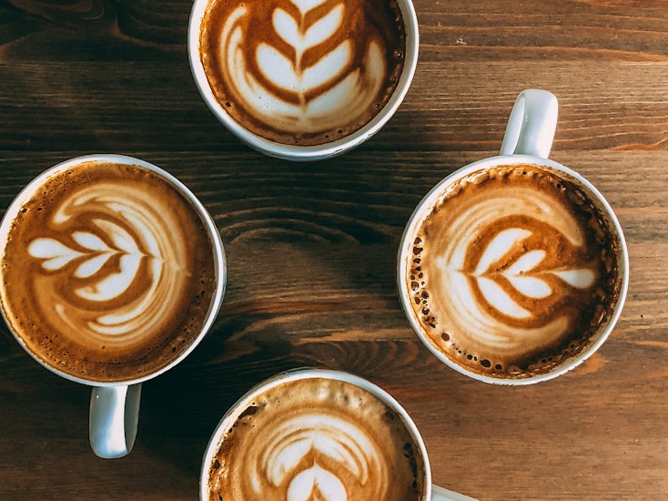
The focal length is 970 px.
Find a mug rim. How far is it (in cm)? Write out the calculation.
Pixel: (115, 161)
Edge pixels: (10, 202), (214, 319)
Size in pixels = √((214 − 10)² + (319 − 202)²) = 235 px
True size ≈ 8.9 cm
Distance from the camera = focal length × true size ÷ size in pixels = 970 × 8.9 ÷ 235 = 36.7 cm
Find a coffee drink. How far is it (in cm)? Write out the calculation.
Pixel: (512, 270)
Edge pixels: (435, 346), (590, 195)
Size in pixels = √((590 − 435)² + (346 − 195)²) = 216 px
True size ≈ 8.6 cm
Distance from the camera = focal length × true size ÷ size in pixels = 970 × 8.6 ÷ 216 = 38.6 cm
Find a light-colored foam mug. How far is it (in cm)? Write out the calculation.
Pixel: (123, 393)
Edge pixels: (104, 153), (120, 454)
Size in pixels = √((120 − 104)² + (454 − 153)²) = 301 px
True size ≈ 11.9 cm
Distance from the camera = focal length × true size ÷ size in pixels = 970 × 11.9 ÷ 301 = 38.3 cm
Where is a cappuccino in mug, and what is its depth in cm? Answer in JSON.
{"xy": [295, 38], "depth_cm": 38.6}
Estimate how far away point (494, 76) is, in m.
0.41
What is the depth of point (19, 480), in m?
0.41
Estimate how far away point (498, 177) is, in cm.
38.3
